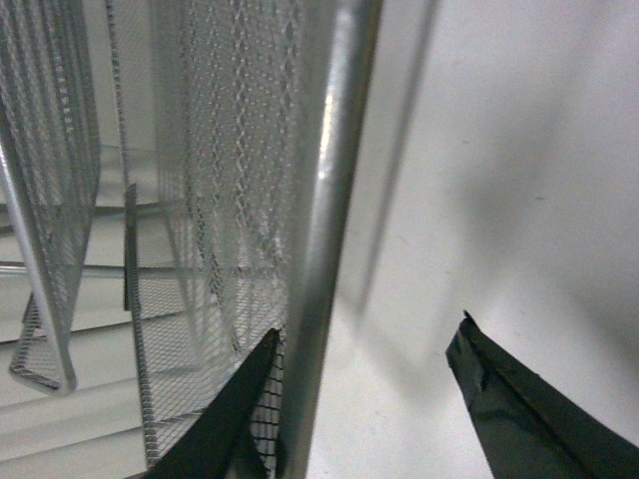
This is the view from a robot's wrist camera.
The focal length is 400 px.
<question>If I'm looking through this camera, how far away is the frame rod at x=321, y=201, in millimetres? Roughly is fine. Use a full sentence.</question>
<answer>From where the picture was taken, the frame rod at x=321, y=201 is about 72 millimetres away.</answer>
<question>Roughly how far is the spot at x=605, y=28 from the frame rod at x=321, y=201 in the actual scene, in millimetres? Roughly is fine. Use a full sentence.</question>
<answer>The real-world distance between the spot at x=605, y=28 and the frame rod at x=321, y=201 is approximately 100 millimetres.</answer>
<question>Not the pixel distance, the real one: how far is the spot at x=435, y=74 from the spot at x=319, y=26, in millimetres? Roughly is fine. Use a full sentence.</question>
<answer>A straight line from the spot at x=435, y=74 to the spot at x=319, y=26 would be 127 millimetres long.</answer>
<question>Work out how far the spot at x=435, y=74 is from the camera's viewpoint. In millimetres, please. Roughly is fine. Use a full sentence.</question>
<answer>Judging by eye, the spot at x=435, y=74 is 172 millimetres from the camera.</answer>
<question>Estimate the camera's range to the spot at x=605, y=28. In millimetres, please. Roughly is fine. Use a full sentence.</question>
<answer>Looking through the camera, the spot at x=605, y=28 is about 108 millimetres away.</answer>
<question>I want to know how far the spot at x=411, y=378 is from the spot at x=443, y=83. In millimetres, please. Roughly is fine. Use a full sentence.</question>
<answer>As the crow flies, the spot at x=411, y=378 to the spot at x=443, y=83 is 142 millimetres.</answer>
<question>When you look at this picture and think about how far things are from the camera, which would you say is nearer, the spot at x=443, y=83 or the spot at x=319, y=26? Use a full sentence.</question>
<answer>Of the spot at x=319, y=26 and the spot at x=443, y=83, the one nearer the lens is the spot at x=319, y=26.</answer>
